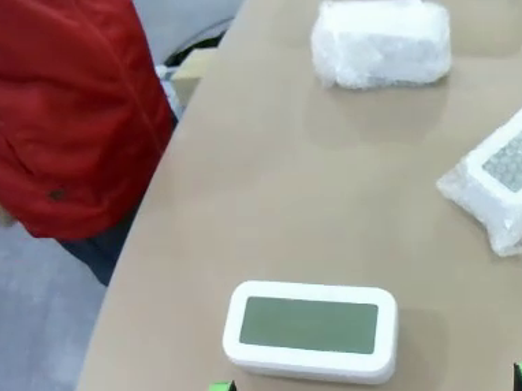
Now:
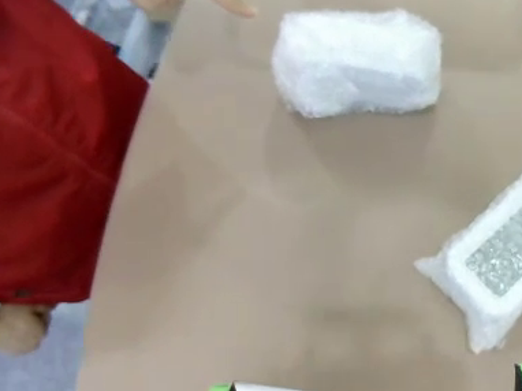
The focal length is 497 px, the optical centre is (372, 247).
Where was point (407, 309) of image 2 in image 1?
[431, 229]
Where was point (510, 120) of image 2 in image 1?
[512, 89]
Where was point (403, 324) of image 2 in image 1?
[428, 241]
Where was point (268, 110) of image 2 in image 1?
[305, 88]
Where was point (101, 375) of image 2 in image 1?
[126, 305]
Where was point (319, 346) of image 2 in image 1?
[347, 263]
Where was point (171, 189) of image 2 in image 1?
[215, 147]
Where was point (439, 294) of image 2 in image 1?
[460, 216]
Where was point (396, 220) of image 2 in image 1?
[418, 160]
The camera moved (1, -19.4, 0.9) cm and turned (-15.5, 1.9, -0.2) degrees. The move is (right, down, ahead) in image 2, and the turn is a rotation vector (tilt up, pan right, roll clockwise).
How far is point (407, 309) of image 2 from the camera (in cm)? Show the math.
Match in image 1: (431, 229)
Lens distortion: small
Without the rotation = (431, 229) rotated by (15.5, -1.9, 0.2) degrees = (417, 90)
Disparity in y = 90 - 309 = -219 px
Pixels from centre = 90 - 247 = -157 px
Depth = (focal length · move down - pixels from centre · move ahead) / disparity = (497 · (-19.4) - (-157) · 0.9) / (-219) = (-9641.8 - (-141.3)) / (-219) = -9500.5 / (-219) = 43.4 cm
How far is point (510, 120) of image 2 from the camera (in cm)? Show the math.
Match in image 1: (512, 89)
Lens distortion: too large to triangulate
Estimated depth ≈ 46.4 cm
